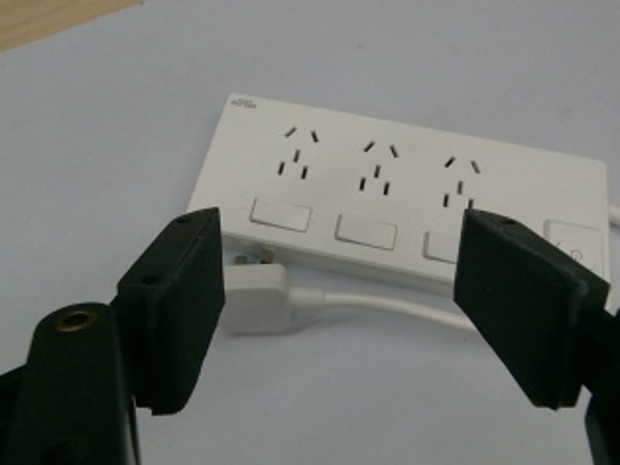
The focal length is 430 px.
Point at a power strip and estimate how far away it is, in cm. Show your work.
Pixel: (341, 190)
Edge pixels: (204, 168), (607, 242)
Apparent size = √((607 − 204)² + (242 − 168)²) = 410 px
Real size ≈ 20.9 cm
Distance = focal length × real size ÷ apparent size = 430 × 20.9 ÷ 410 = 21.9 cm
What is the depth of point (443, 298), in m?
0.226
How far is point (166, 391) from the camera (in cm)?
7.6
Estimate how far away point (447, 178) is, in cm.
22.6
